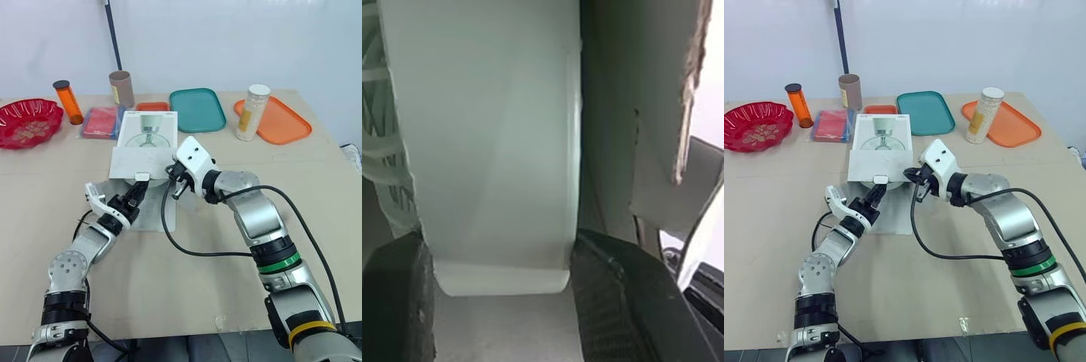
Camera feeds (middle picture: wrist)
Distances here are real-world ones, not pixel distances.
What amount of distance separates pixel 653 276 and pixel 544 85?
2.8cm

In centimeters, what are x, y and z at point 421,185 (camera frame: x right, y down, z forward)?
(-1.8, 0.1, 8.1)

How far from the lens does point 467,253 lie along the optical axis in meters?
0.090

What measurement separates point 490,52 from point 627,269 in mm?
33

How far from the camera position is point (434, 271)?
9.1cm

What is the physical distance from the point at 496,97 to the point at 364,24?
2.4 cm

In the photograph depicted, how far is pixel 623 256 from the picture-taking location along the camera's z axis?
0.079 metres

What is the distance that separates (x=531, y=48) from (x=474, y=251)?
0.033 m

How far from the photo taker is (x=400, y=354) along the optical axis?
0.207 feet

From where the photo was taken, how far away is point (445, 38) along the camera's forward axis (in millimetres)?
73

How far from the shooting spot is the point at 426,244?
0.087 m

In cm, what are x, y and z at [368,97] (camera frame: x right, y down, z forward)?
(-2.7, -1.3, 8.6)

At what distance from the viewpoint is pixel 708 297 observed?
0.142 metres

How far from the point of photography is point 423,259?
0.262 ft

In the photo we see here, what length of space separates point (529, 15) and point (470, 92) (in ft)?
0.040

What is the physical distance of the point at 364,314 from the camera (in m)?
0.067

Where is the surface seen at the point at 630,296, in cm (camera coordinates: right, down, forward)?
(1.1, 1.4, 7.1)
